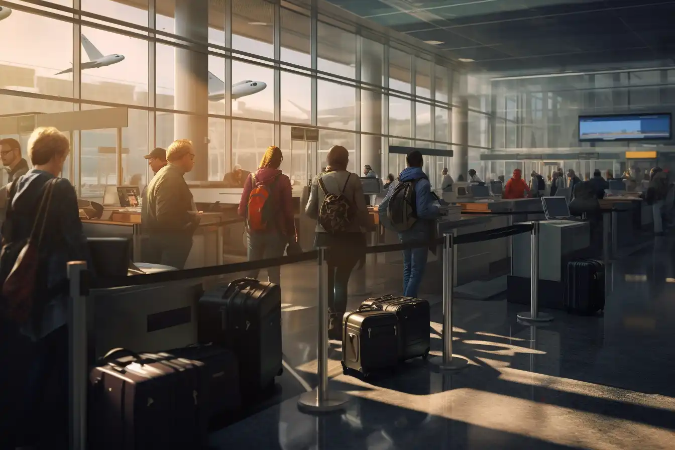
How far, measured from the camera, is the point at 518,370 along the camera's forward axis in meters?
4.69

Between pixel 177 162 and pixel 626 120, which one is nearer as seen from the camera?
pixel 177 162

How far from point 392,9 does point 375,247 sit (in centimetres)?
1589

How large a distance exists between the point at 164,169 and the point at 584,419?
3.46 m

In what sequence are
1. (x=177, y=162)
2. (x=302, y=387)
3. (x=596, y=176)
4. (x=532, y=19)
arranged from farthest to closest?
(x=532, y=19)
(x=596, y=176)
(x=177, y=162)
(x=302, y=387)

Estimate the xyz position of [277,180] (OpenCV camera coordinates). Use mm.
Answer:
(-526, -389, 5918)

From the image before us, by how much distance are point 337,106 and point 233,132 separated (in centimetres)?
525

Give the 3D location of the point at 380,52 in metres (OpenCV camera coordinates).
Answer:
(1.57, -6.30, 24.66)

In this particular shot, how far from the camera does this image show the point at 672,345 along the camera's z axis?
17.7 ft

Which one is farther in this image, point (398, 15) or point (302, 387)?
point (398, 15)

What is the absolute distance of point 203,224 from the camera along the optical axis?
24.0 feet

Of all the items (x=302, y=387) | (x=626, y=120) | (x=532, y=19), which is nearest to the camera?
(x=302, y=387)

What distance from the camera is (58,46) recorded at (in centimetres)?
1375

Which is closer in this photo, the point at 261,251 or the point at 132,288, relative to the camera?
the point at 132,288

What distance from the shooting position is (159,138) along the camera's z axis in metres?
15.9

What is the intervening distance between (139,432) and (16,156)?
364cm

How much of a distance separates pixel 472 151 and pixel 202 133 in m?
18.0

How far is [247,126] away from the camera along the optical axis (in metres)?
18.8

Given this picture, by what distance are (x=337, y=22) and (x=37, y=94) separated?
11.8m

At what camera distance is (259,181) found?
591cm

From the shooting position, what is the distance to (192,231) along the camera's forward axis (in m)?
5.36

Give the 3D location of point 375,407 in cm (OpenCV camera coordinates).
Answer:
(22, 105, 388)

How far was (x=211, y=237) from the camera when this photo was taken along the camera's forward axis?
7.83m
